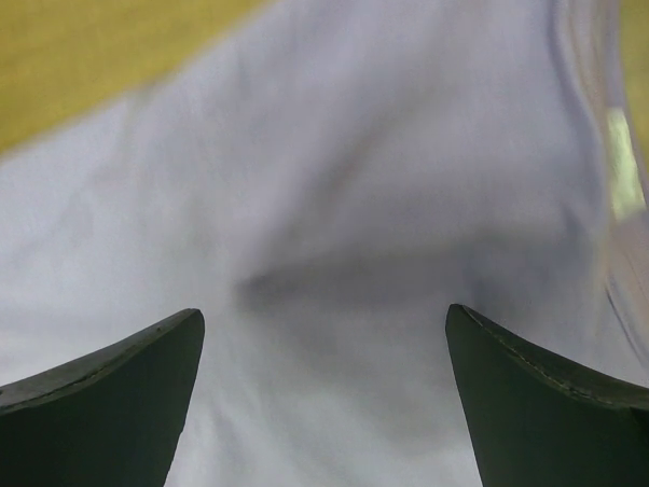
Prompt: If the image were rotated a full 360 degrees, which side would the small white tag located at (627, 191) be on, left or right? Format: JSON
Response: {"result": "right"}

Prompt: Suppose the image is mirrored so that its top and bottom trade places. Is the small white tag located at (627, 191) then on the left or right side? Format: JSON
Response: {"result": "right"}

